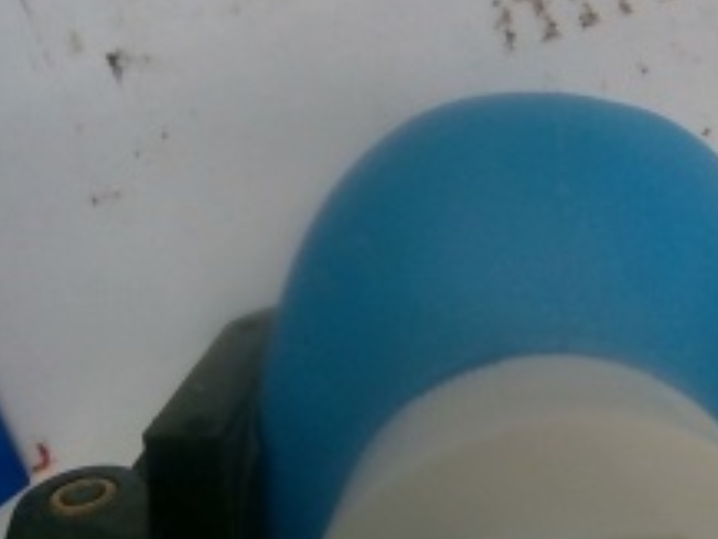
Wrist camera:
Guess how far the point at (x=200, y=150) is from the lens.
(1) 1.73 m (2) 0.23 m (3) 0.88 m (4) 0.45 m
2
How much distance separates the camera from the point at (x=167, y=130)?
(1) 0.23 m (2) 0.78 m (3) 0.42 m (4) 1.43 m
1
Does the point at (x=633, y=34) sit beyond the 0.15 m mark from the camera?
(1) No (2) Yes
2
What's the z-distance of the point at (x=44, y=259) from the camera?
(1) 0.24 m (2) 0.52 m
1
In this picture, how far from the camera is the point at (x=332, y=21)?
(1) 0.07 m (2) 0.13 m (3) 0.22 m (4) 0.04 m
3
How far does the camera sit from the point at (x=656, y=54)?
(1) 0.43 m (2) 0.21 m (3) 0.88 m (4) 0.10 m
2
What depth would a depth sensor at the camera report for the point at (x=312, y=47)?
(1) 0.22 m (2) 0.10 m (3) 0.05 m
1
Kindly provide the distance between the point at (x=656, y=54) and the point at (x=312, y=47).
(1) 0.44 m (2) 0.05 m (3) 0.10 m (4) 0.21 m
3
